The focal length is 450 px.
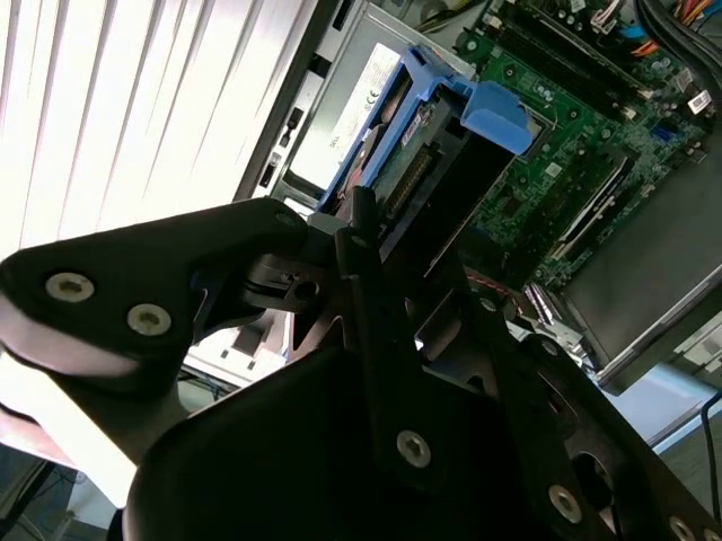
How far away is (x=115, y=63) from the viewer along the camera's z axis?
16.98 inches

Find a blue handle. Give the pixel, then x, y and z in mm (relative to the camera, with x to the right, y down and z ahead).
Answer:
(496, 113), at (36, -41, 117)

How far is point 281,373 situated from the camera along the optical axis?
0.257ft

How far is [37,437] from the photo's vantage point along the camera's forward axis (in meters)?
0.080

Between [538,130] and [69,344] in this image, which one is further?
[538,130]

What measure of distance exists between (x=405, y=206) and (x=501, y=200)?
0.354 metres

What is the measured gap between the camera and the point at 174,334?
0.233ft

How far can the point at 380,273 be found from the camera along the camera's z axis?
106 mm

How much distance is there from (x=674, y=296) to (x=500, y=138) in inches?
12.92

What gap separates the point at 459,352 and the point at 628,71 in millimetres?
394

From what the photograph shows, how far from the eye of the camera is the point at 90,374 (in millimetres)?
66

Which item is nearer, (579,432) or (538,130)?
(579,432)

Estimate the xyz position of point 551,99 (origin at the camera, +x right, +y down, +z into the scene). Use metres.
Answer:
(0.177, -0.156, 0.410)

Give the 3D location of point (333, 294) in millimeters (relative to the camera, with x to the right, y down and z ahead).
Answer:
(-6, 6, 103)

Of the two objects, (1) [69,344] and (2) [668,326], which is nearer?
(1) [69,344]

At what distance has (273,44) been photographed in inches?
16.37

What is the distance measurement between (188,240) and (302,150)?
227 mm

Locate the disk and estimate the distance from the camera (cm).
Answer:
(434, 140), 12.9 cm

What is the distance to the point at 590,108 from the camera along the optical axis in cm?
41.1
